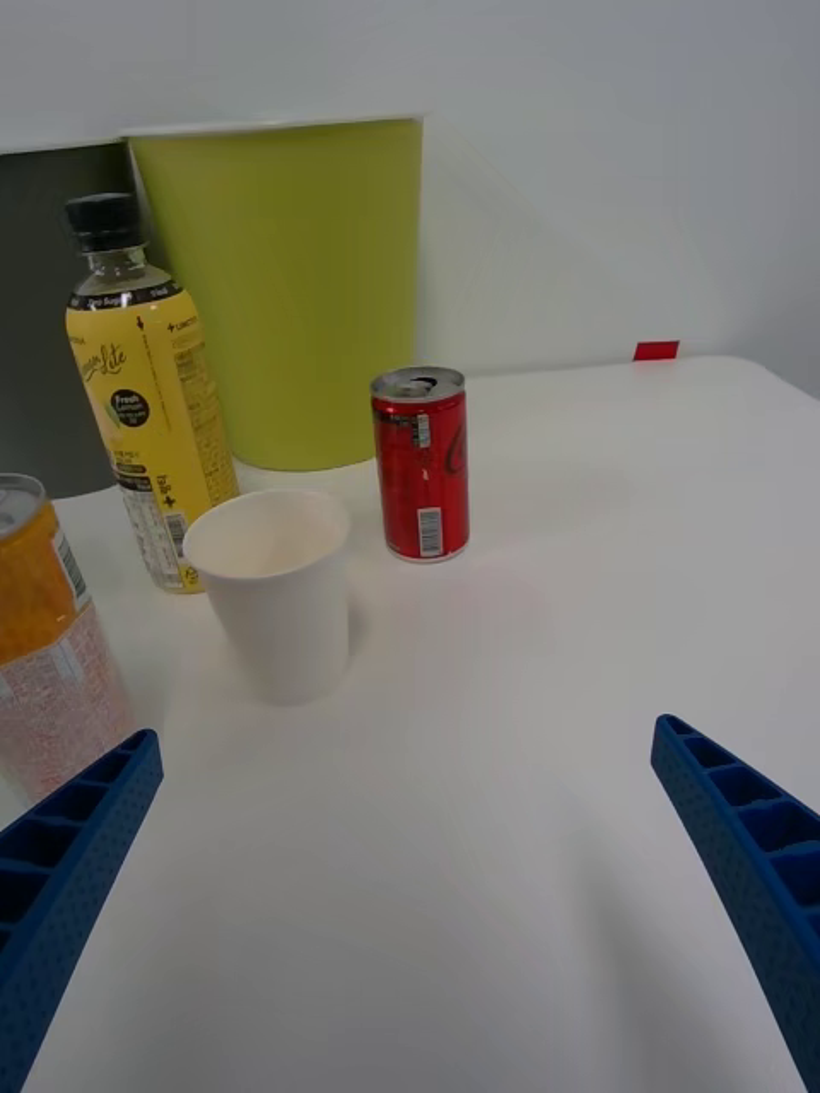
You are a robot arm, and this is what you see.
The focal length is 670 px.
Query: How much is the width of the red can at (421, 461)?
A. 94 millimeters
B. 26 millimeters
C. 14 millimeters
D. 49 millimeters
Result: D
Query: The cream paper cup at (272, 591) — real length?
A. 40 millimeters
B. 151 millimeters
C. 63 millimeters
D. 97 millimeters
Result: D
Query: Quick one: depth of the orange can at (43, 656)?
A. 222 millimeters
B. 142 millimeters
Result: A
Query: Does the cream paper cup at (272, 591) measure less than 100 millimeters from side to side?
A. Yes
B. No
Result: A
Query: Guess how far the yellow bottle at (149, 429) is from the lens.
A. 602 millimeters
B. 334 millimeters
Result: B
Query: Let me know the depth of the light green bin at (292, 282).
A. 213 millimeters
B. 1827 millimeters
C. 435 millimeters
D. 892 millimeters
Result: C
